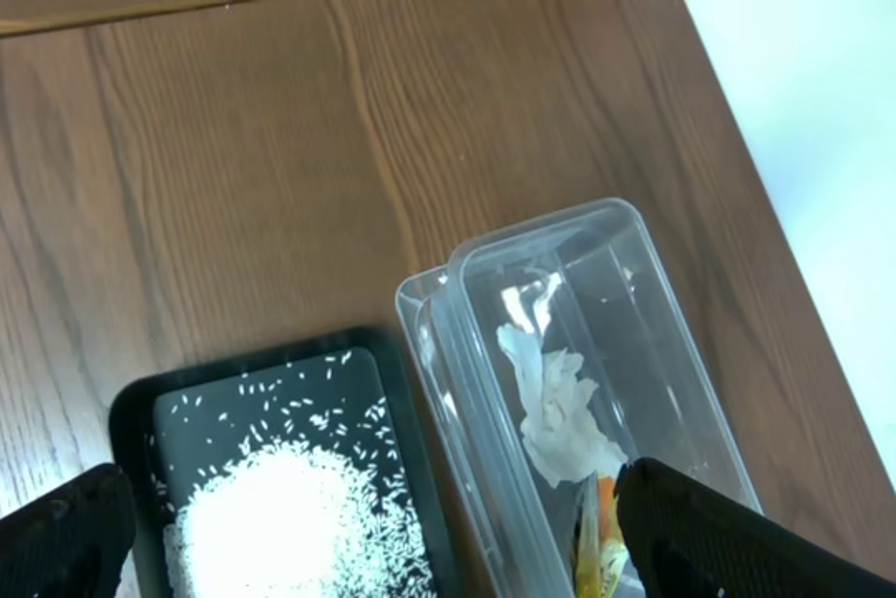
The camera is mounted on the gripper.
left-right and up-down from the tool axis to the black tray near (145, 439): Left: 15.3 centimeters, down: 17.1 centimeters.
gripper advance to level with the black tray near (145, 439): 21.2 centimeters.
